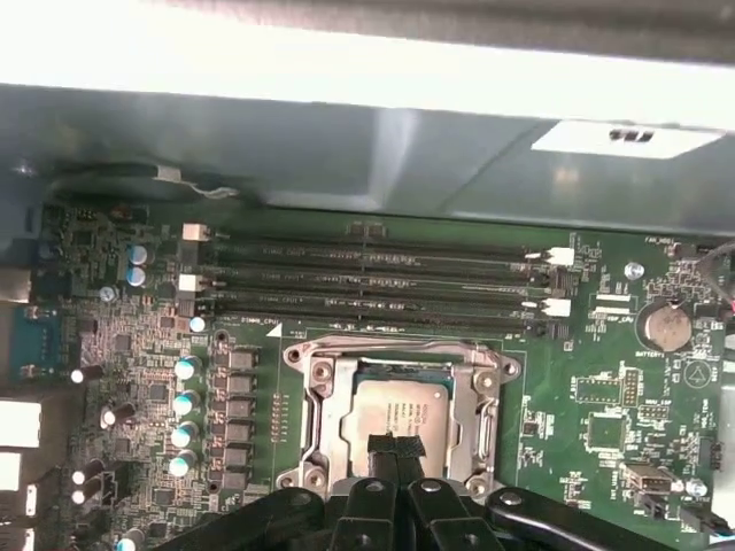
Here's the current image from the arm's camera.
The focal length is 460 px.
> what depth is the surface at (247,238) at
Around 19.9 centimetres.
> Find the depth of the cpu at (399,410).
Around 19.4 centimetres.
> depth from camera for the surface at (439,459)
Around 19.4 centimetres.
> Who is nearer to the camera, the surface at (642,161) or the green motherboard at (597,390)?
The surface at (642,161).
